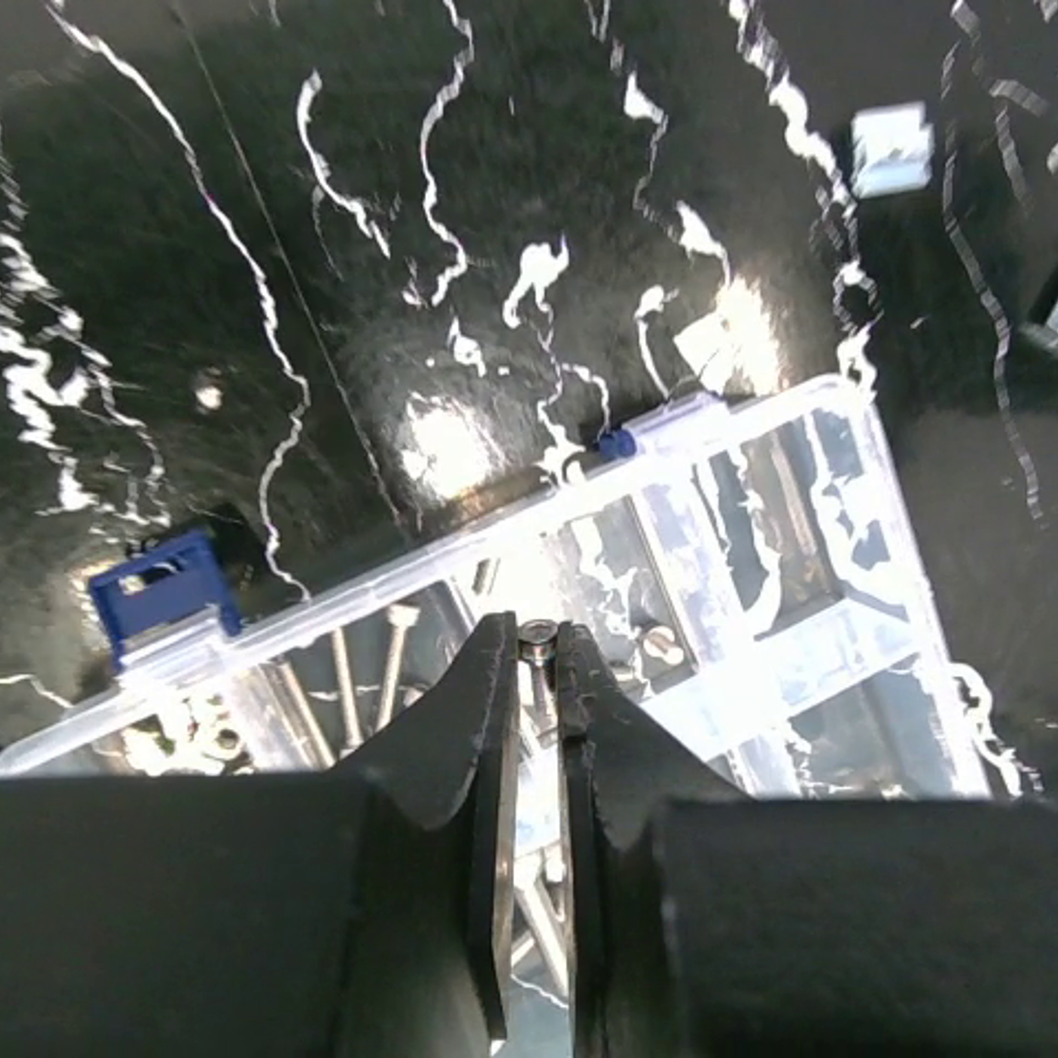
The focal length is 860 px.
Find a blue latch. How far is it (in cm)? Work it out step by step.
Location: (164, 585)
Opposite edges: (102, 622), (222, 580)
Apparent size = sqrt((222 - 102)^2 + (622 - 580)^2) = 127 px
Real size ≈ 2.6 cm
Distance from the camera = focal length * real size / apparent size = 860 * 2.6 / 127 = 17.6 cm
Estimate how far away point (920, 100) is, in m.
0.224
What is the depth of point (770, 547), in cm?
23.4
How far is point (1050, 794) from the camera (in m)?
0.272
